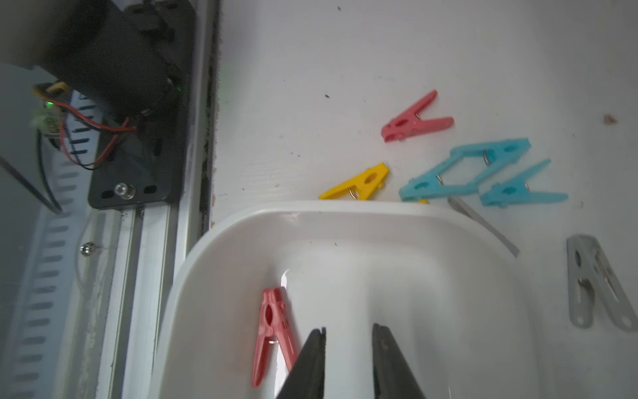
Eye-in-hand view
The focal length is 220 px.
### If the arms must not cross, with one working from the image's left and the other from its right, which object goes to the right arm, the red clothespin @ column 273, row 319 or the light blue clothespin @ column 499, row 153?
The light blue clothespin

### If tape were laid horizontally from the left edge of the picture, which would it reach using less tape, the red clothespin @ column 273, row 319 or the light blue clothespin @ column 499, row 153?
The red clothespin

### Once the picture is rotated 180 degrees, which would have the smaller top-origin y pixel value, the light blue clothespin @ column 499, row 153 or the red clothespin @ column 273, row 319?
The red clothespin

